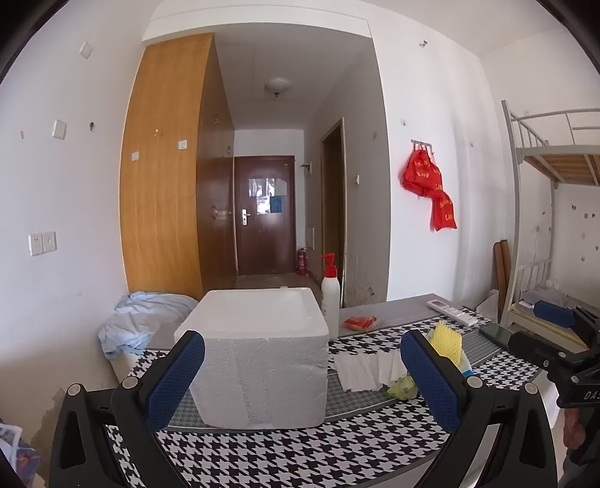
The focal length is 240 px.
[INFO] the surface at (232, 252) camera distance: 341 centimeters.
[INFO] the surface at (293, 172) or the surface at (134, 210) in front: The surface at (134, 210).
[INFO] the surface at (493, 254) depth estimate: 179 centimeters.
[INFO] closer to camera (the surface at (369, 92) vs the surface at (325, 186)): The surface at (369, 92).
